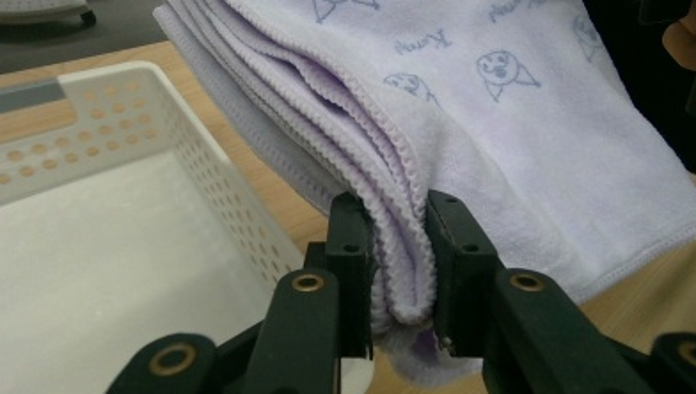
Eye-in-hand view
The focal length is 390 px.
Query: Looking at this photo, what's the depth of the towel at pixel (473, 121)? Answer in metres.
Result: Around 0.16 metres.
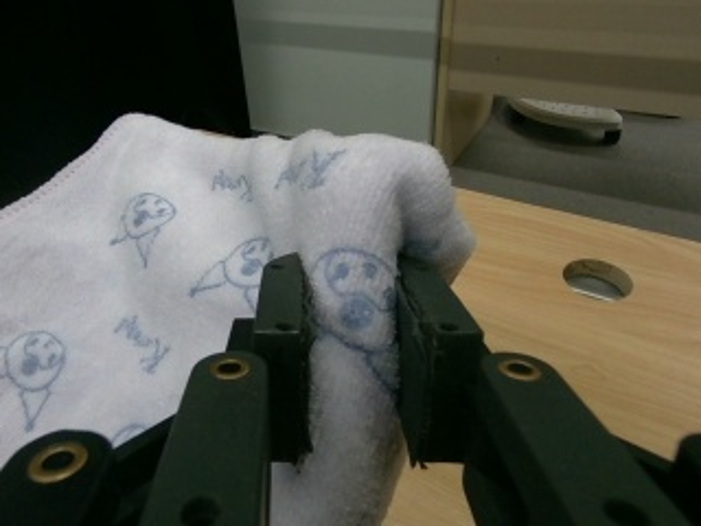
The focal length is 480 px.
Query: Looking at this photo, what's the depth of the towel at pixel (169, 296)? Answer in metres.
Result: Around 0.12 metres.
